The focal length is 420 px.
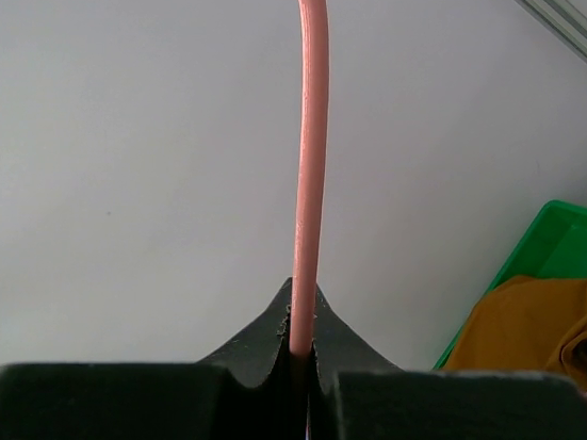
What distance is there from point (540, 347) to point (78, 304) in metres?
0.643

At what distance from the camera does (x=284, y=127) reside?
0.594 meters

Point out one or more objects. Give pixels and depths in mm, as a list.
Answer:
- green bin [549,233]: 660 mm

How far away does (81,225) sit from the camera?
59.5cm

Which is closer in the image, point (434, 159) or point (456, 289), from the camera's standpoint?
point (434, 159)

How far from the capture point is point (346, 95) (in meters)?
0.594

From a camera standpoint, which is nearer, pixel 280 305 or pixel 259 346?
pixel 259 346

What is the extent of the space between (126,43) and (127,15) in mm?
33

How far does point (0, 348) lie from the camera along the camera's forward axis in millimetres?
628

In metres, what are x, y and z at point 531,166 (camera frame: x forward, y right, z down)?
(0.661, 0.386, -0.087)

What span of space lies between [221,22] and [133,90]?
144 mm

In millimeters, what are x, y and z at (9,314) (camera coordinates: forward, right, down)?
(615, -414, 138)

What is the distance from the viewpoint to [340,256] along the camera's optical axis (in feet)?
2.162

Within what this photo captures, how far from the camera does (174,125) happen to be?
0.575m

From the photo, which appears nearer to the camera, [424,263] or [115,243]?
[115,243]

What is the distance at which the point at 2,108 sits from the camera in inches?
21.34

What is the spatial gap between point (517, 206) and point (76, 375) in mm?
752

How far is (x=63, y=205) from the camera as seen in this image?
1.915 feet
